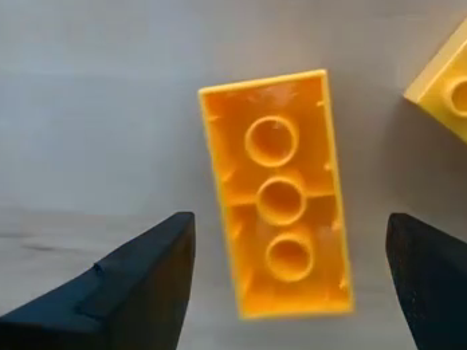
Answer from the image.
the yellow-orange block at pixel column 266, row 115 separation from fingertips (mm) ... 31
